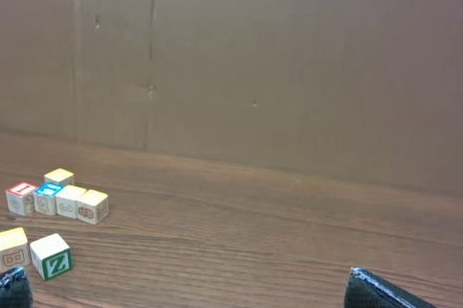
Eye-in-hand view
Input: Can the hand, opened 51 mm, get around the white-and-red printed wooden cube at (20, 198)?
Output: yes
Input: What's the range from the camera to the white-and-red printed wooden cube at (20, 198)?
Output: 41.5 cm
